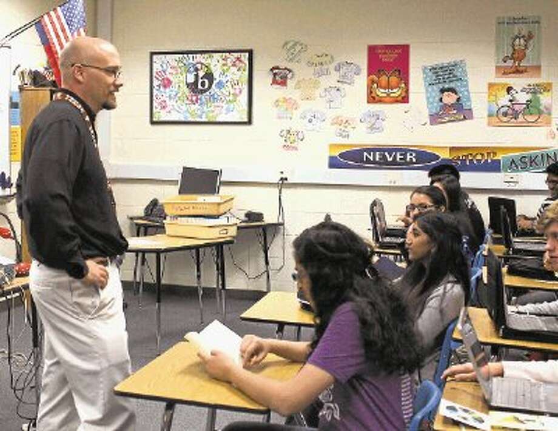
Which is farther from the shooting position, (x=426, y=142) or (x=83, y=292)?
(x=426, y=142)

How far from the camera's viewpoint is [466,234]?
3.85 m

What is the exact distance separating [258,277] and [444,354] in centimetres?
434

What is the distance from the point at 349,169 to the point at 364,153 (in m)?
0.20

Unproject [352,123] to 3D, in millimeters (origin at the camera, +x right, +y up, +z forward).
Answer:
(662, 828, 6371)

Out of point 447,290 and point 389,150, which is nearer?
point 447,290

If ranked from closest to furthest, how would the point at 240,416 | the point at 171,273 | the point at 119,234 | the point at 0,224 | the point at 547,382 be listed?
1. the point at 547,382
2. the point at 119,234
3. the point at 240,416
4. the point at 0,224
5. the point at 171,273

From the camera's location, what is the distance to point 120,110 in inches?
275

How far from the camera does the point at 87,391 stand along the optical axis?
240 centimetres

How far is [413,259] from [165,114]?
4.40 m

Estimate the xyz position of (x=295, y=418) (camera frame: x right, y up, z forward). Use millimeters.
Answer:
(57, -695, 2428)

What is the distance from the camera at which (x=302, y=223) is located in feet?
21.5

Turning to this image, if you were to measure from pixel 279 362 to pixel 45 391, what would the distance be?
3.01 ft

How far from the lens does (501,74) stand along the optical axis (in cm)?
605

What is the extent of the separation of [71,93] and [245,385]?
122cm

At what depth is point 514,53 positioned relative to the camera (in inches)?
236

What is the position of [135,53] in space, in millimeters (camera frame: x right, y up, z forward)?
(-1395, 1574, 6898)

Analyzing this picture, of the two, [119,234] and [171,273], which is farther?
[171,273]

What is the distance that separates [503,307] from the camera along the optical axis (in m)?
2.77

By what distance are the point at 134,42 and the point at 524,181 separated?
386 cm

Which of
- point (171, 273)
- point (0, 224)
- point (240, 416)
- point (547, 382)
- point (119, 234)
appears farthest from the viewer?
point (171, 273)

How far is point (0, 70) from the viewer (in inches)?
221

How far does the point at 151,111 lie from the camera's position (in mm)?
6891
